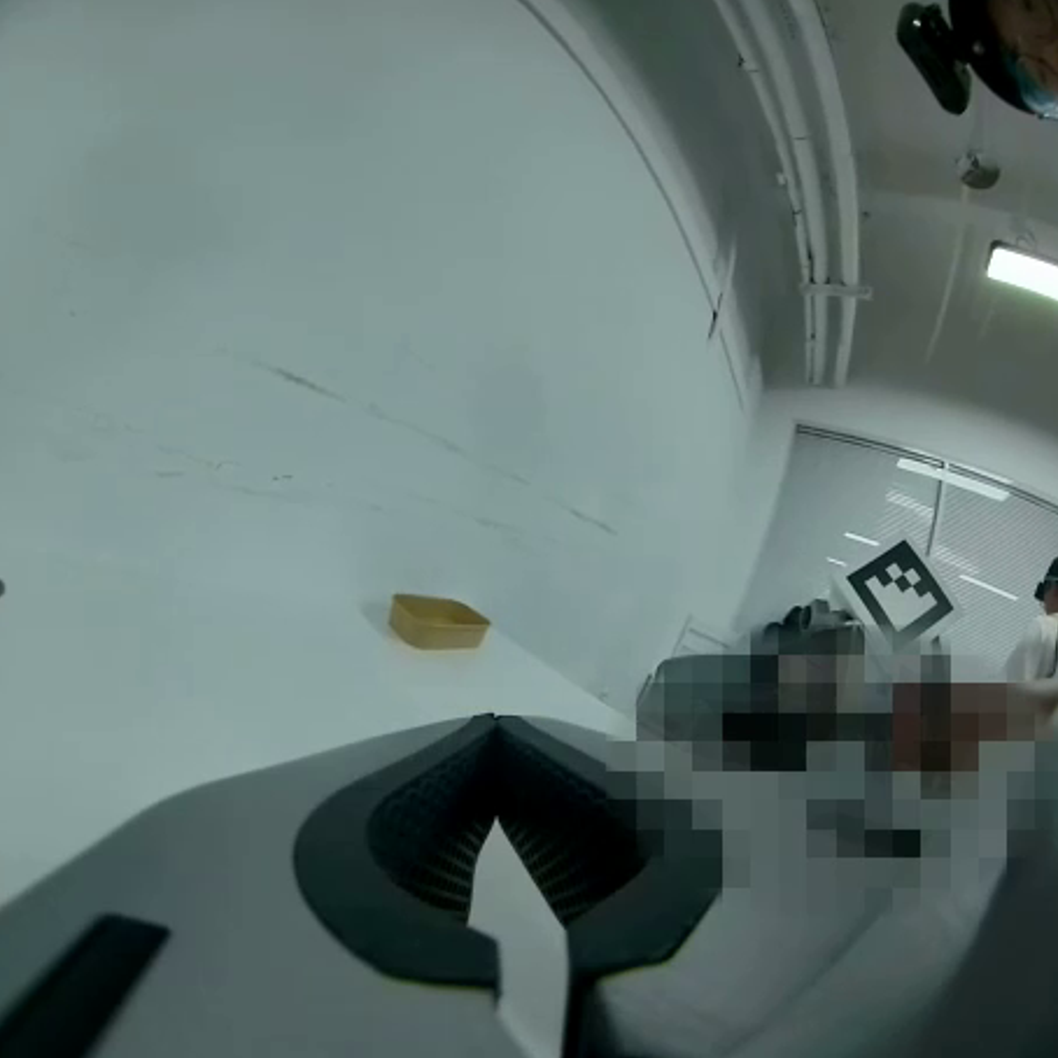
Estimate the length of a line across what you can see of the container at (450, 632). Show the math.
Real span ≈ 15.9 cm
Opposite edges: (389, 618), (484, 629)
Span in the image = sqrt((484 - 389)^2 + (629 - 618)^2) = 96 px
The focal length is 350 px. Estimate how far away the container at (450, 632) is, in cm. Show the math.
Depth = focal length * real span / span in the image = 350 * 15.9 / 96 = 58.0 cm
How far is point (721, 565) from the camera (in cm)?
243.4
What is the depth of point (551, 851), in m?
0.077
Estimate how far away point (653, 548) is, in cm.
146.5
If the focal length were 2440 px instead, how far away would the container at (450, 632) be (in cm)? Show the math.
Depth = focal length * real span / span in the image = 2440 * 15.9 / 96 = 404.1 cm
